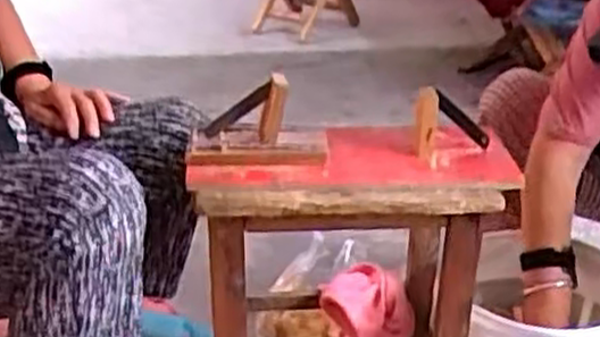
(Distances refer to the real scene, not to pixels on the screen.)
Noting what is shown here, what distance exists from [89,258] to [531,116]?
73.8 centimetres

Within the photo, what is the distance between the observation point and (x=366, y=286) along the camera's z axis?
119.0 centimetres

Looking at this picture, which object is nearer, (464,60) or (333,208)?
(333,208)

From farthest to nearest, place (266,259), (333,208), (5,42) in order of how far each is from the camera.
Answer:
(266,259) → (5,42) → (333,208)

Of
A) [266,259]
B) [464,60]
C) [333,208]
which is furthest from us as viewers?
[464,60]

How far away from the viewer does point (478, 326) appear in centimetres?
106.7

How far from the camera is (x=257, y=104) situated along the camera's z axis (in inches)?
39.54

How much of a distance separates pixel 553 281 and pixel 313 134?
1.316 ft

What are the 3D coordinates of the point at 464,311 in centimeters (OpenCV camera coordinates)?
(19.5, 17.0, 102.7)

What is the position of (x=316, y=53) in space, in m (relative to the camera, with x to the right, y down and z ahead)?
(0.049, -0.332, 2.595)

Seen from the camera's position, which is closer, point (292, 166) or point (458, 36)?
point (292, 166)

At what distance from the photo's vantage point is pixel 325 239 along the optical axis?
1.416 m

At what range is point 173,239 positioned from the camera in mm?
1231

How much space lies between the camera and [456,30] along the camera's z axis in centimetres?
286.4

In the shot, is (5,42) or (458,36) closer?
(5,42)

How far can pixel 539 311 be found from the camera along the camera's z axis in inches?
49.25

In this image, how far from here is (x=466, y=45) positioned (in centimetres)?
277.9

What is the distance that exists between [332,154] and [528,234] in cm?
38.1

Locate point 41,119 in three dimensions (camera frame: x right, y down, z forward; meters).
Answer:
(-0.330, -0.061, 1.135)

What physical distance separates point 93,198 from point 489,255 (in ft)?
2.076

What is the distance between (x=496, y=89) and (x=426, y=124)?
332 millimetres

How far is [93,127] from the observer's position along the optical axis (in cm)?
111.4

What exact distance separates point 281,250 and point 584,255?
2.026 feet
